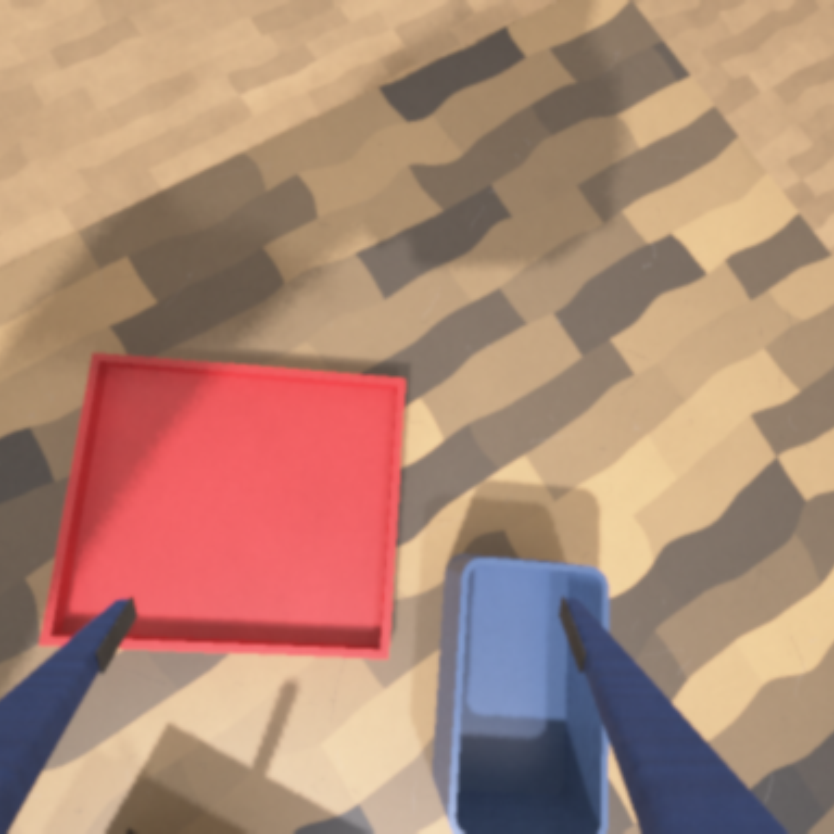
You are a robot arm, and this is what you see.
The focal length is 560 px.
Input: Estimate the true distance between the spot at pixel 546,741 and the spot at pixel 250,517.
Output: 19.7 cm.
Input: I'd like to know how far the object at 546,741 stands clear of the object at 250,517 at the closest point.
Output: 2.9 cm.
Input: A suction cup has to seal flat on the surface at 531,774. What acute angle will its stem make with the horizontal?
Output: 90 deg.
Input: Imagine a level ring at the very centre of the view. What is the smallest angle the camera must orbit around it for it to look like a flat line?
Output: 76 deg.
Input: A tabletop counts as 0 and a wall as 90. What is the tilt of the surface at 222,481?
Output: 0 deg.
